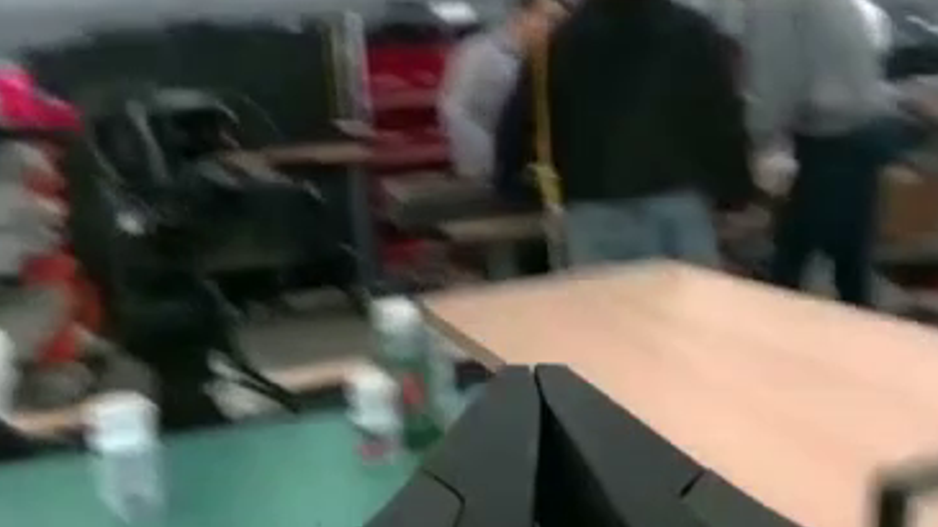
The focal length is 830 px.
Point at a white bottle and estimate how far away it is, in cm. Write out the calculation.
Location: (122, 415)
Opposite edges: (120, 393), (130, 521)
Apparent size = √((130 − 120)² + (521 − 393)²) = 128 px
True size ≈ 9.0 cm
Depth = focal length × true size ÷ apparent size = 830 × 9.0 ÷ 128 = 58.4 cm
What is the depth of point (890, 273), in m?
3.286
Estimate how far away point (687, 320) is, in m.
0.477
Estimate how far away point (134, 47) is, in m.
4.523
